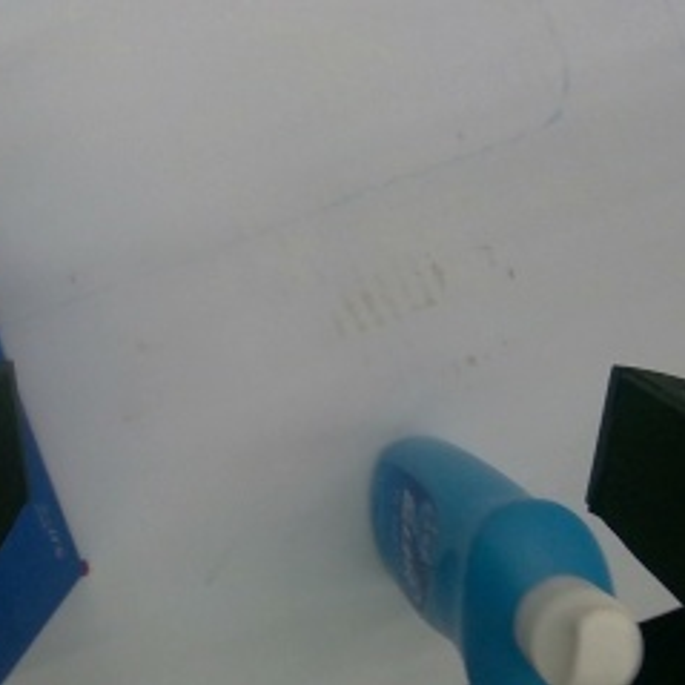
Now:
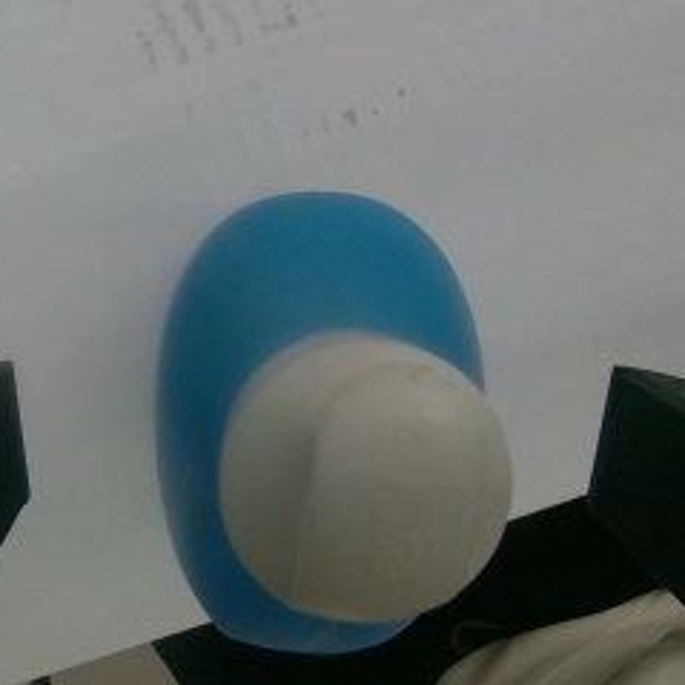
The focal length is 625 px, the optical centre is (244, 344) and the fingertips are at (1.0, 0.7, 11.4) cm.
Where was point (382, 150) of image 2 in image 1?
[493, 378]
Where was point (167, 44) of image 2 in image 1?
[351, 320]
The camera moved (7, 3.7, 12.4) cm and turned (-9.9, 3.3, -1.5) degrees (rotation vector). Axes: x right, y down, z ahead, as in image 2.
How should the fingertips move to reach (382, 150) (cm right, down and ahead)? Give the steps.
In image 1: (493, 378)
Lens distortion: small
Without the rotation = (493, 378) rotated by (9.9, -3.3, 1.5) degrees = (454, 276)
Shift in y = 276 - 150 = 126 px
Pixels from centre = 276 - 344 = -68 px
Depth = (focal length * move down - pixels from centre * move ahead) / shift = (625 * 3.7 - (-68) * 12.4) / 126 = (2312.5 - (-843.2)) / 126 = 3155.7 / 126 = 25.0 cm
Right of the camera = (x - centre x) * depth / focal length = (382 - 244) * 25.0 / 625 = 5.5 cm
Down from the camera = (y - centre y) * depth / focal length = (150 - 344) * 25.0 / 625 = -7.8 cm
From the fingertips = (right, down, depth) - fingertips = (5.5, -7.8, 25.0) - (1.0, 0.7, 11.4) = (4.5, -8.5, 13.6) cm
Would the fingertips close on that exact spot? no
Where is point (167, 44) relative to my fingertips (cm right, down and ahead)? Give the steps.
In image 1: (351, 320)
Lens distortion: small
Without the rotation = (351, 320) rotated by (9.9, -3.3, 1.5) degrees = (318, 213)
Shift in y = 213 - 44 = 169 px
Pixels from centre = 213 - 344 = -131 px
Depth = (focal length * move down - pixels from centre * move ahead) / shift = (625 * 3.7 - (-131) * 12.4) / 169 = (2312.5 - (-1624.4)) / 169 = 3936.9 / 169 = 23.3 cm
Right of the camera = (x - centre x) * depth / focal length = (167 - 244) * 23.3 / 625 = -2.9 cm
Down from the camera = (y - centre y) * depth / focal length = (44 - 344) * 23.3 / 625 = -11.2 cm
From the fingertips = (right, down, depth) - fingertips = (-2.9, -11.2, 23.3) - (1.0, 0.7, 11.4) = (-3.9, -11.9, 11.9) cm
Would the fingertips close on that exact spot? no
